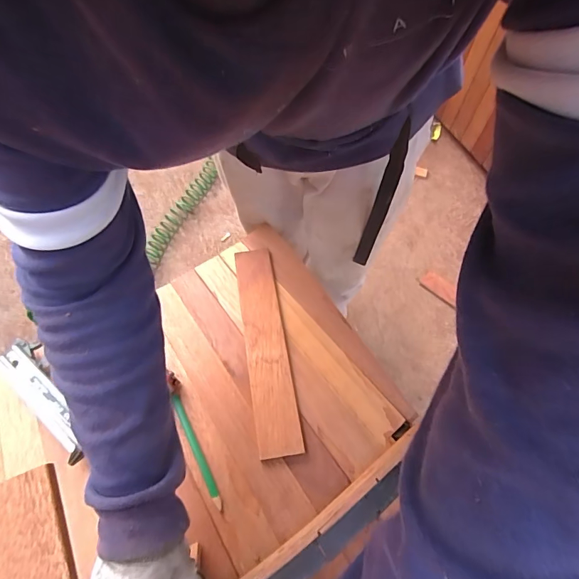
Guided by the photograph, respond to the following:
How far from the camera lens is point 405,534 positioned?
0.527ft

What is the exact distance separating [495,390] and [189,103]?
0.20m

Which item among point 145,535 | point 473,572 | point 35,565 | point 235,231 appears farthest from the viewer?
point 235,231

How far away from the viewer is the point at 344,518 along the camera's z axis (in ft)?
1.58

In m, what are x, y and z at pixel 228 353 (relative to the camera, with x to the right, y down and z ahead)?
(-0.099, 0.104, 0.660)

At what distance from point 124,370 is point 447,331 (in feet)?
3.34

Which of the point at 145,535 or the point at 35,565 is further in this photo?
the point at 145,535

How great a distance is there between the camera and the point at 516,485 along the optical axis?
13.3cm

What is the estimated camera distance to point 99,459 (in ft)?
1.20

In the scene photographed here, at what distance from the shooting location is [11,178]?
266 mm

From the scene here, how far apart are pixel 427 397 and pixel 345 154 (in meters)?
0.76

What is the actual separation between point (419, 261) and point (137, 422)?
109.0cm

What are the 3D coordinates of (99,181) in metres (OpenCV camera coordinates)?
(-0.141, -0.081, 0.301)

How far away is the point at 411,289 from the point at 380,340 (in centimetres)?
20.9

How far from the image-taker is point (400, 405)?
2.057ft

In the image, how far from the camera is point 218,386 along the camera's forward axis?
0.63 metres

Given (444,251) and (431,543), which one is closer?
(431,543)

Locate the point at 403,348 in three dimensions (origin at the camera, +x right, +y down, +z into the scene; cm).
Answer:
(32.1, 16.7, 113.9)

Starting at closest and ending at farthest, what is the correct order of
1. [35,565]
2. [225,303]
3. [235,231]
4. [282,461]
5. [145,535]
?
[35,565], [145,535], [282,461], [225,303], [235,231]

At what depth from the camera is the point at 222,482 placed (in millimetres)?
562

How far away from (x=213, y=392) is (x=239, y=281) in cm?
19.6

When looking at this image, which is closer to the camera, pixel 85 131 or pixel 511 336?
pixel 511 336

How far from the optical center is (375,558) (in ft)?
0.60
